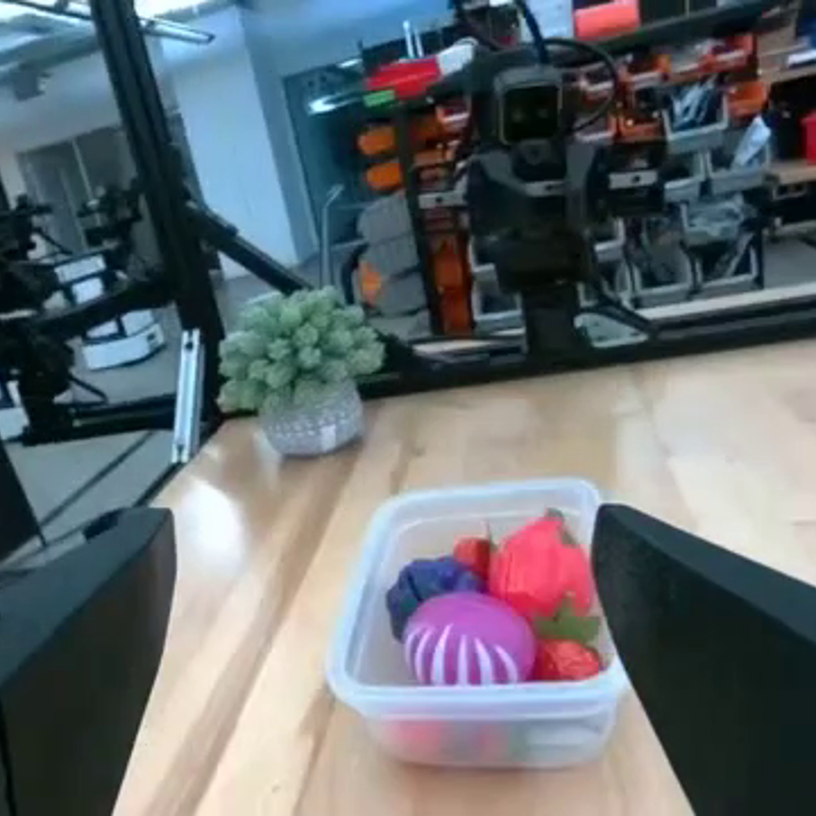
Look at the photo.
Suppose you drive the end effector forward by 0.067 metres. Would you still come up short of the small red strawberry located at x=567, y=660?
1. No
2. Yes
2. Yes
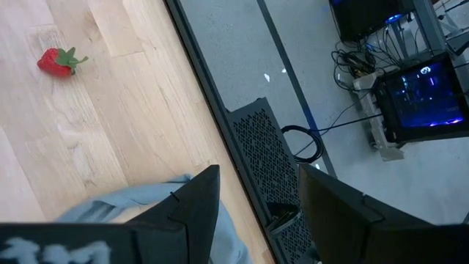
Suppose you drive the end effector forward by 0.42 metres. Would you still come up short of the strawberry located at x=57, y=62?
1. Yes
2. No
2. No
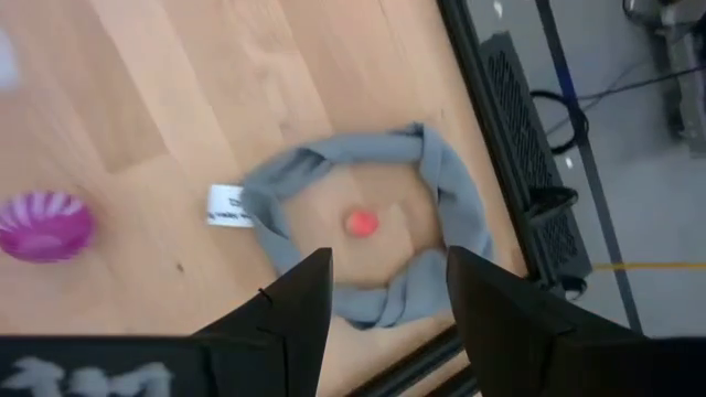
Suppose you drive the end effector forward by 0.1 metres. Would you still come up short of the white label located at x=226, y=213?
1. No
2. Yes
2. Yes
